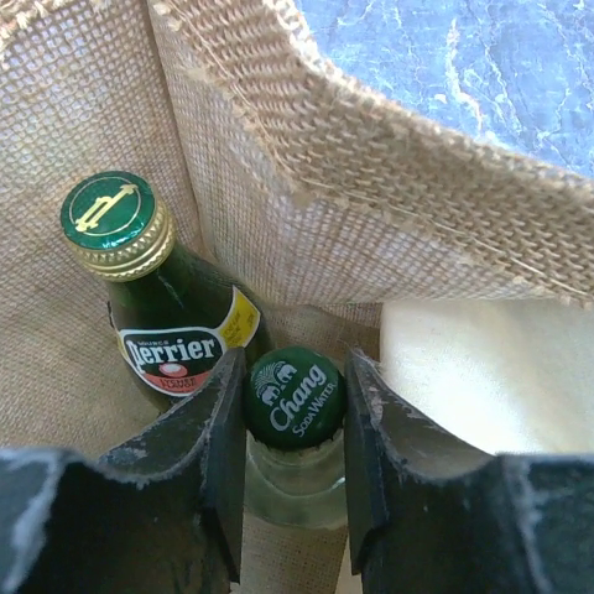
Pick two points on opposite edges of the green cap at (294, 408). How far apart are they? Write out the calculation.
Real size ≈ 2.6 cm
Edges: (285, 347), (301, 448)
Size in the image = sqrt((301 - 285)^2 + (448 - 347)^2) = 102 px
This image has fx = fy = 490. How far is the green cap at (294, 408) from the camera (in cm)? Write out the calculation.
Distance from the camera = focal length * real size / size in the image = 490 * 2.6 / 102 = 12.5 cm
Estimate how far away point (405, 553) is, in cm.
6.0
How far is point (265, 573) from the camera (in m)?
0.249
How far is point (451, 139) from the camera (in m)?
0.067
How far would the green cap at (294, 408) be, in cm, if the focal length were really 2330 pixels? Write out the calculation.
Distance from the camera = focal length * real size / size in the image = 2330 * 2.6 / 102 = 59.4 cm
